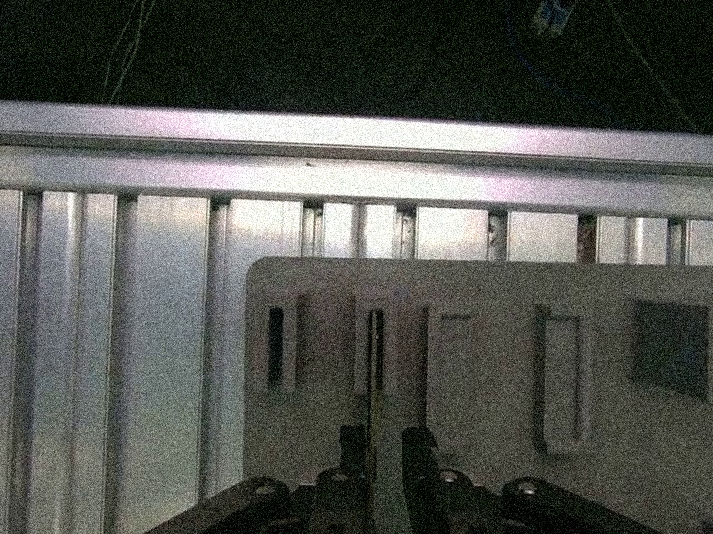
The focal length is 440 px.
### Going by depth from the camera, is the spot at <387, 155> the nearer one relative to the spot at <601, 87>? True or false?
True.

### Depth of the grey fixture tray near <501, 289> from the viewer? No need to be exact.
18 centimeters.

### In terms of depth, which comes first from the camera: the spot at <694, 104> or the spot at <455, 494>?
The spot at <455, 494>.

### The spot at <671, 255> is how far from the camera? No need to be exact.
19 centimeters.

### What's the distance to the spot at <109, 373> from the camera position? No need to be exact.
19 centimeters.

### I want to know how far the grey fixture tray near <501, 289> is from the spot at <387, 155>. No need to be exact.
8 centimeters.

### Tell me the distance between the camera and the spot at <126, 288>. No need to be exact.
19 centimeters.

